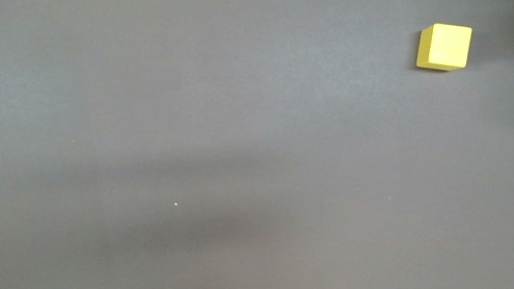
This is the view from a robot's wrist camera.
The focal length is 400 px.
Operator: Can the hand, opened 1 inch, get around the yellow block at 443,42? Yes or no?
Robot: no
